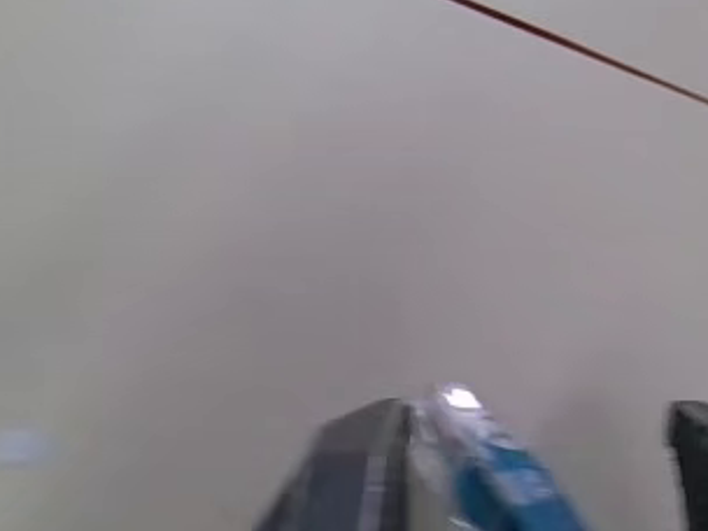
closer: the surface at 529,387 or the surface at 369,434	The surface at 369,434
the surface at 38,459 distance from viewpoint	11.1cm
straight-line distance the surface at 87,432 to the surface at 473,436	4.8cm
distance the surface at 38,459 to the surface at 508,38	11.2cm
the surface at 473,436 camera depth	10.4cm
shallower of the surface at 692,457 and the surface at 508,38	The surface at 692,457
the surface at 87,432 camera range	11.4cm
